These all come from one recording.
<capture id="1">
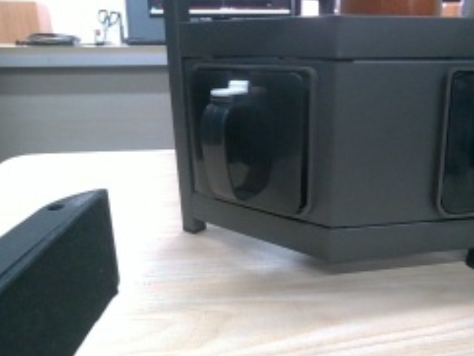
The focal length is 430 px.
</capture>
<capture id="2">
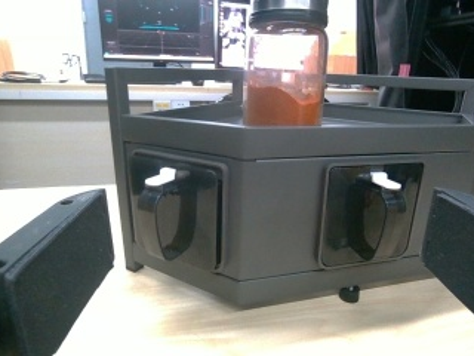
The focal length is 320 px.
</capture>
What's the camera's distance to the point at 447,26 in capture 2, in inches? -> Around 52.0 inches.
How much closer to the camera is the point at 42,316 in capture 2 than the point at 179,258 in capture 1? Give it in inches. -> 9.1 inches.
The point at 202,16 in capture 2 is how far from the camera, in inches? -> Around 70.9 inches.
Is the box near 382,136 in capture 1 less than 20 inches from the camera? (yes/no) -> Yes.
